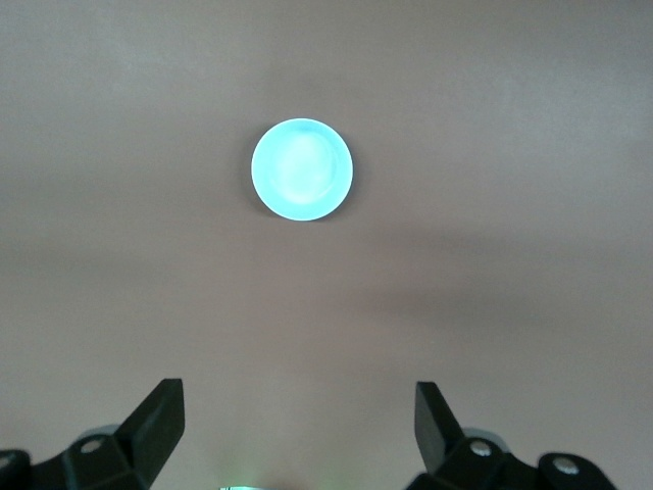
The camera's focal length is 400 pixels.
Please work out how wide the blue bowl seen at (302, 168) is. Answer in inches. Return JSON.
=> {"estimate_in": 4.7}
